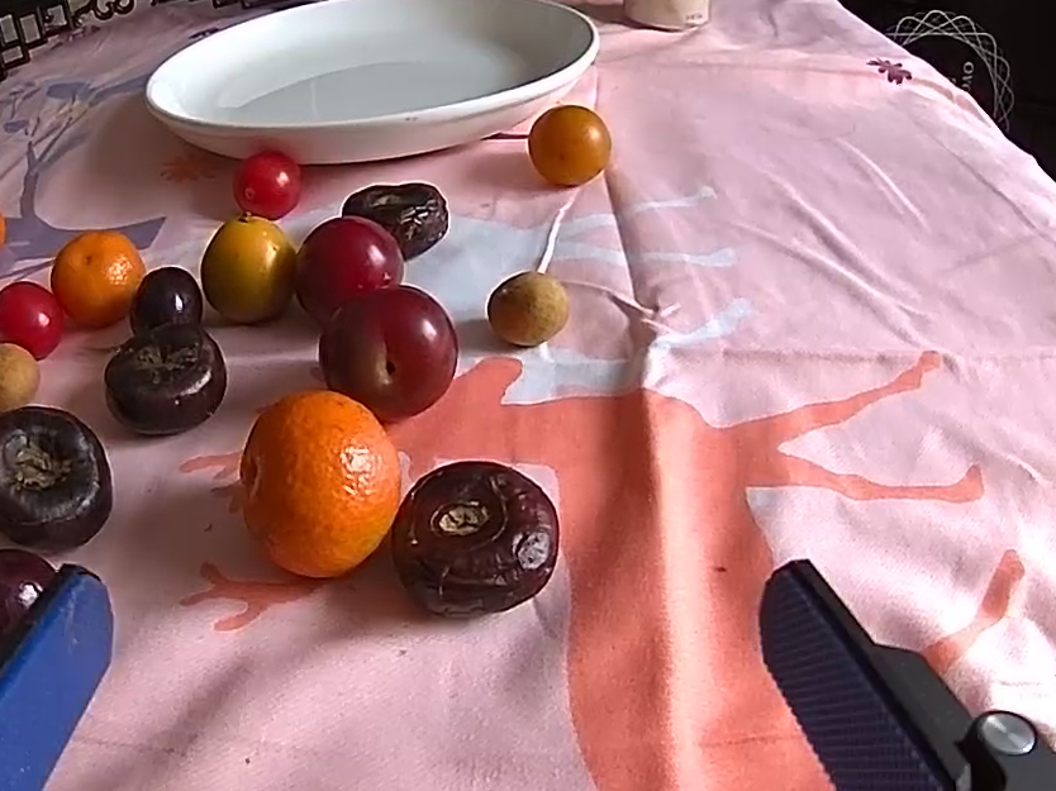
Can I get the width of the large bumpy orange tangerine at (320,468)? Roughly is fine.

approximately 38 mm

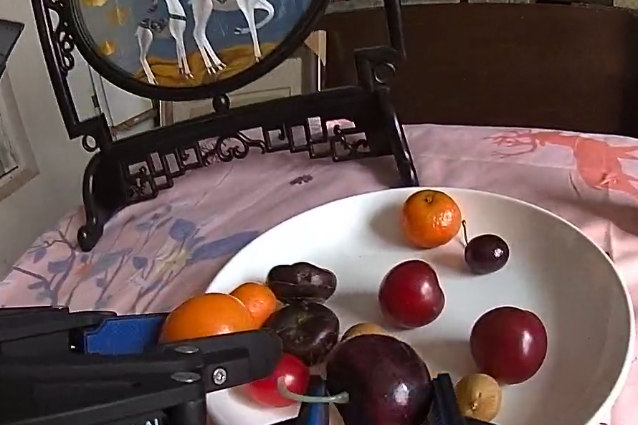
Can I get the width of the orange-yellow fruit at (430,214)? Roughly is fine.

approximately 44 mm

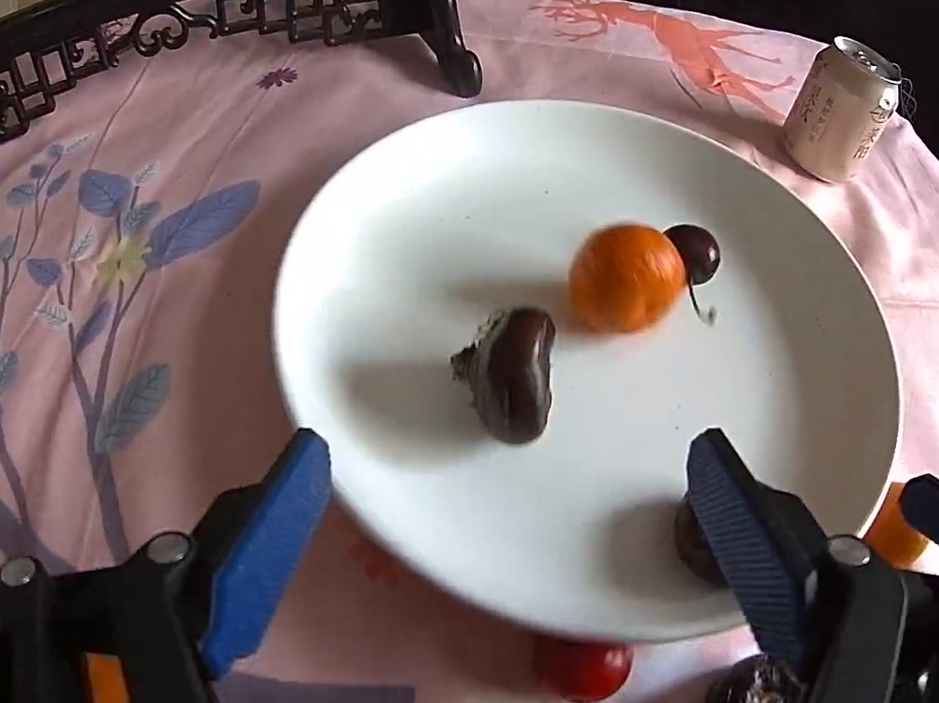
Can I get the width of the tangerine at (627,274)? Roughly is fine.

approximately 46 mm

